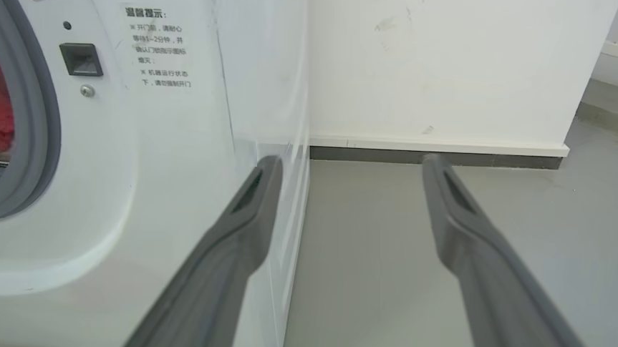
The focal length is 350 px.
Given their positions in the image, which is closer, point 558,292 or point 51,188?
point 51,188

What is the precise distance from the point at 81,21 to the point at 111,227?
0.593ft

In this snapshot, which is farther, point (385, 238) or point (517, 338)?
point (385, 238)

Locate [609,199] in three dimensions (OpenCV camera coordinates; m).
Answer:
(0.758, 0.071, 0.811)

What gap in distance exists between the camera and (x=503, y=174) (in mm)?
909

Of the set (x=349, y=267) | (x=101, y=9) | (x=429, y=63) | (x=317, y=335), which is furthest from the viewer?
(x=429, y=63)

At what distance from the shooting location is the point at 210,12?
202 mm

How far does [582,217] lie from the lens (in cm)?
76.9

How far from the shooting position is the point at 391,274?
686mm

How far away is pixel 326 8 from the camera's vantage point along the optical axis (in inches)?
30.41

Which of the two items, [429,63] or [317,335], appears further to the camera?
[429,63]

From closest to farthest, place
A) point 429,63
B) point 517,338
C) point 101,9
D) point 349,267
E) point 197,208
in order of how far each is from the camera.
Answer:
point 517,338
point 101,9
point 197,208
point 349,267
point 429,63

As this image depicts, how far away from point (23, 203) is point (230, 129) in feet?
0.76

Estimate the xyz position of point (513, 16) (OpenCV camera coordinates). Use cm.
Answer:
(45.6, -35.0, 71.7)

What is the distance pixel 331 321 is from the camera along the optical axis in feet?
2.03

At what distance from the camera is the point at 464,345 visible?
566 mm

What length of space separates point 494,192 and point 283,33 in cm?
69.9

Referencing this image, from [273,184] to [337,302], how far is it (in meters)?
0.59

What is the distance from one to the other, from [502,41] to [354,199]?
0.51 m

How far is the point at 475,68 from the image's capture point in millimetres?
794

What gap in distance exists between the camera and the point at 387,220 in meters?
0.80

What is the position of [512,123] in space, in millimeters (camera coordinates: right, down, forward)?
(527, -129, 858)

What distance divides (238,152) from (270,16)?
15.3 cm
